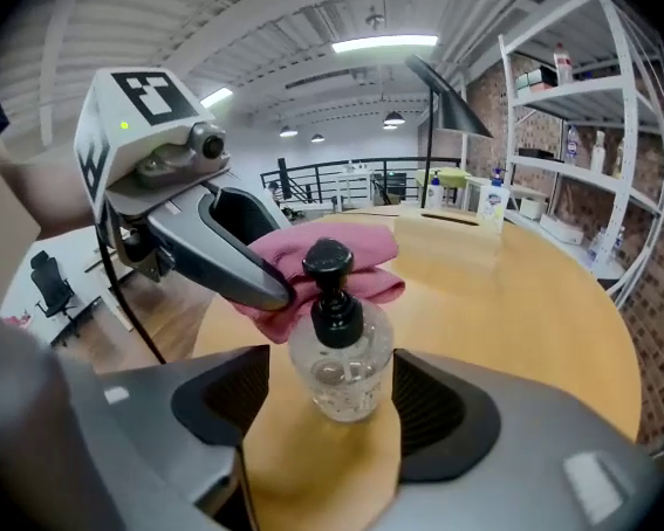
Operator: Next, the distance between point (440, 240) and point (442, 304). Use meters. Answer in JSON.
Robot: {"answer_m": 0.149}
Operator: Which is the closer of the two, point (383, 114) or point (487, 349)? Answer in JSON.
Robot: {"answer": "point (487, 349)"}
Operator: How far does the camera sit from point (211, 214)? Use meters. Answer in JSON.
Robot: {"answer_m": 0.115}
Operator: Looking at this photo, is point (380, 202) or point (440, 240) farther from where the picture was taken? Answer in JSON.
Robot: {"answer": "point (380, 202)"}
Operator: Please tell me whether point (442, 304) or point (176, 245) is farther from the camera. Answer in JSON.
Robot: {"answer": "point (442, 304)"}
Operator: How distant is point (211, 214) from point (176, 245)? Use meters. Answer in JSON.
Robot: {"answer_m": 0.047}
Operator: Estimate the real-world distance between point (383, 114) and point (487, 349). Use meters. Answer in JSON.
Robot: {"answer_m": 5.819}
